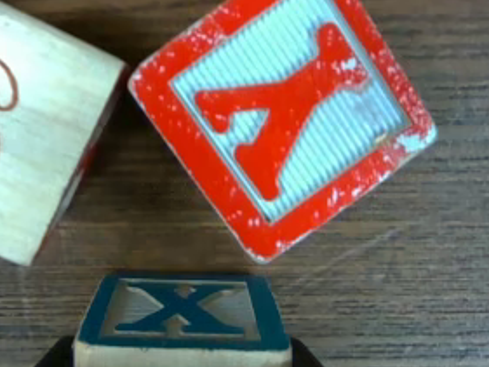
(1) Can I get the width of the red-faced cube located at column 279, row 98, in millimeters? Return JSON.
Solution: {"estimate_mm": 29}
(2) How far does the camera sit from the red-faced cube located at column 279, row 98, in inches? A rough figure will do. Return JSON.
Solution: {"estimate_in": 3}
